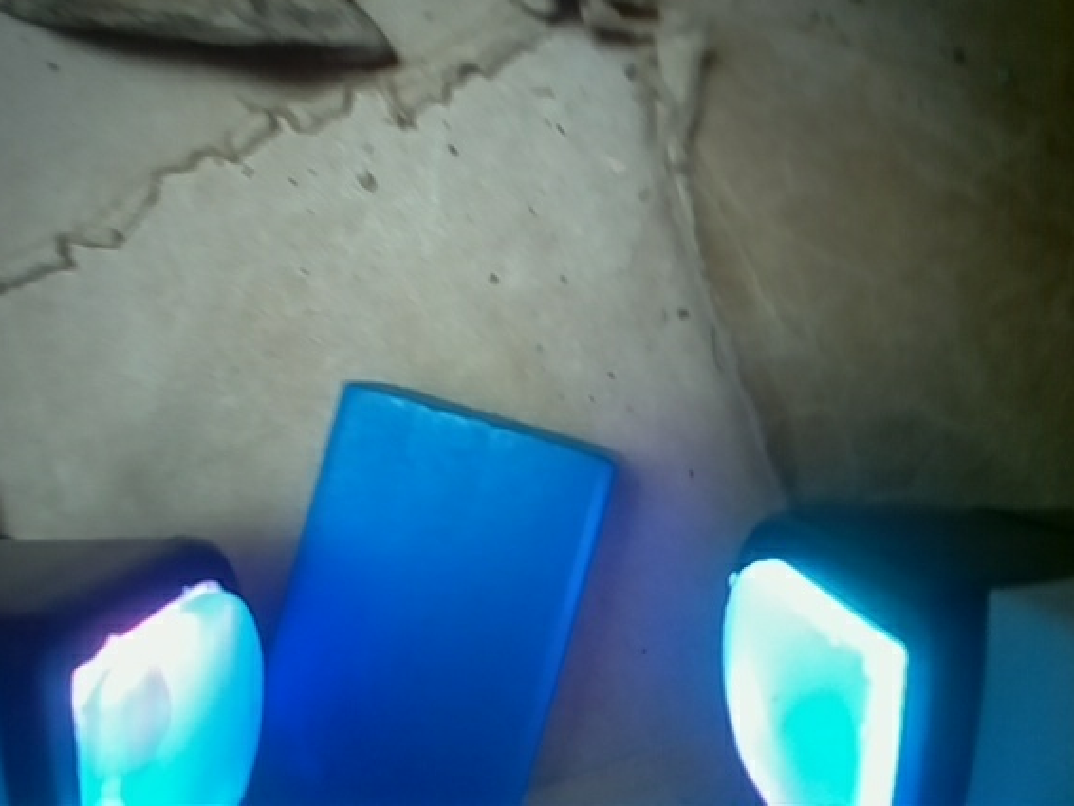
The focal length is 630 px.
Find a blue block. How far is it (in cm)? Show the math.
Position in the image: (435, 598)
Edges: (288, 586), (560, 664)
Span in pixels = √((560 − 288)² + (664 − 586)²) = 283 px
True span ≈ 3.1 cm
Distance = focal length × true span / span in pixels = 630 × 3.1 / 283 = 6.9 cm
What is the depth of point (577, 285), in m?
0.075
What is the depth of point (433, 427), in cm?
6.6
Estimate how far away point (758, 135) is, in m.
0.070
